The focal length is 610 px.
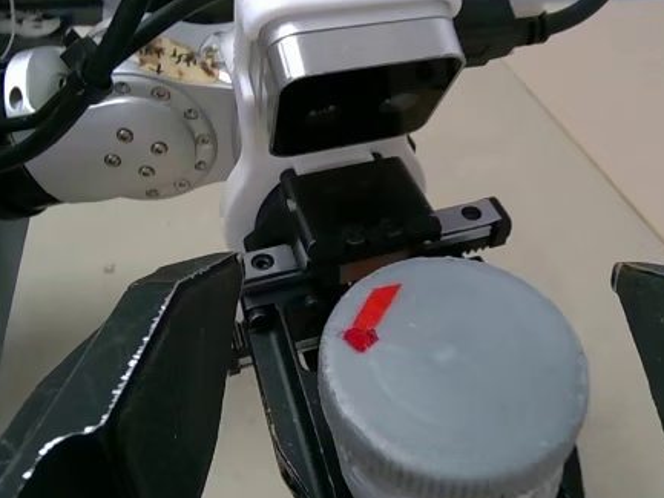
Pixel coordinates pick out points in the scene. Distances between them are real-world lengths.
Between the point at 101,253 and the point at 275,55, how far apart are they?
0.909 feet

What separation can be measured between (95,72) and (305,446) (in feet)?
0.32

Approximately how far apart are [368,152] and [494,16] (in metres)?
0.05

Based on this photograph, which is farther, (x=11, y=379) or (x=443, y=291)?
(x=11, y=379)

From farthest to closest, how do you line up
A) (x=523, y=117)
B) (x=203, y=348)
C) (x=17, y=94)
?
(x=523, y=117) > (x=17, y=94) > (x=203, y=348)

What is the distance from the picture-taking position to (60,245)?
0.37 meters

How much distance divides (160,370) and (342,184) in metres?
0.10

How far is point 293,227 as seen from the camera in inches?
6.24

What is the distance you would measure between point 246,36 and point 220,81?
0.09 meters

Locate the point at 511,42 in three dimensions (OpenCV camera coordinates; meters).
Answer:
(0.046, -0.054, 0.151)

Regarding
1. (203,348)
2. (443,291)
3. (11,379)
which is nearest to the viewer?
(203,348)

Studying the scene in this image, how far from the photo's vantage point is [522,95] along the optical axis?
519 mm

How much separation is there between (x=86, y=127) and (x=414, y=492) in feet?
0.57

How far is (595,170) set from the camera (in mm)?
441

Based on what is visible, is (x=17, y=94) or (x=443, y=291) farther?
(x=17, y=94)

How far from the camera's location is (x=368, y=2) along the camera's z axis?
0.12 metres

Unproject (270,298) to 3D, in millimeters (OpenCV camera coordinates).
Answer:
(-15, 12, 150)

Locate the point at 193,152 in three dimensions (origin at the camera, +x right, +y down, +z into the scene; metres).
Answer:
(-0.050, -0.035, 0.224)

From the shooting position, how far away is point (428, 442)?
89 mm

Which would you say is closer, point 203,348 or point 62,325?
point 203,348

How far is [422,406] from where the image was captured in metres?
0.09

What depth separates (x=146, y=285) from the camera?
7.9 cm

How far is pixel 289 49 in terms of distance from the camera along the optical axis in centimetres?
11.9
